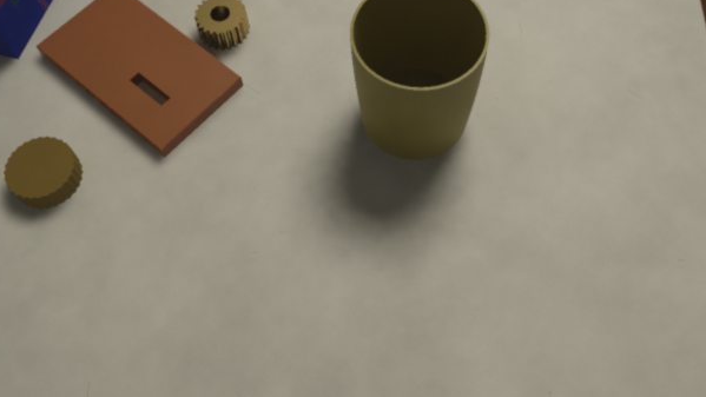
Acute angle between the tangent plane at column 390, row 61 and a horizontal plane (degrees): 85°
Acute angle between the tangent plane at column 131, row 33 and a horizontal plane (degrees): 0°
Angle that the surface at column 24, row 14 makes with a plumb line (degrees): 0°
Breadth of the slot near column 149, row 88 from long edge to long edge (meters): 0.01 m
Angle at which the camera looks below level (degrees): 65°
